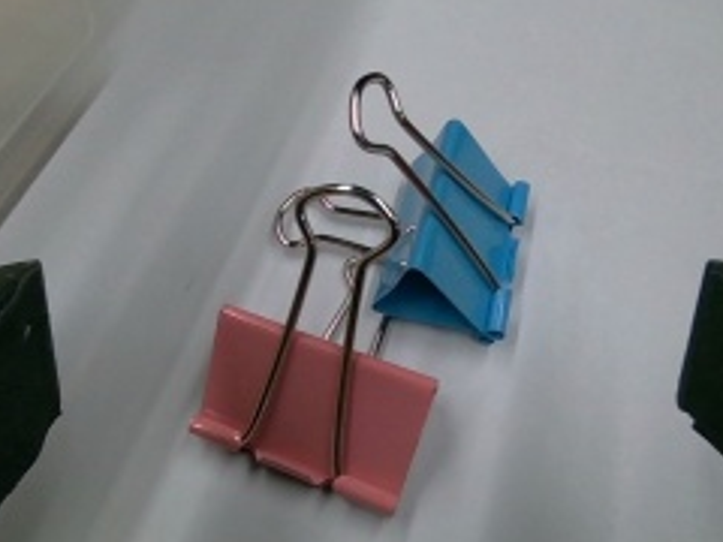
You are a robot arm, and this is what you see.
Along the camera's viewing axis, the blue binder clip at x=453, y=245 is 13.4 cm out.
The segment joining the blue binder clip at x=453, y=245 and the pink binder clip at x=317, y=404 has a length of 4.3 cm.
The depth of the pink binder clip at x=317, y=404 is 11.7 cm.
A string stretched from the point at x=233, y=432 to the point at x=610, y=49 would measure 15.1 cm.
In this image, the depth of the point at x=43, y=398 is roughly 8.4 cm.
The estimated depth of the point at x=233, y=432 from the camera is 12.2 cm.
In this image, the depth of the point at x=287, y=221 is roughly 15.7 cm.
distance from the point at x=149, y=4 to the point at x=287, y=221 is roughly 9.8 cm
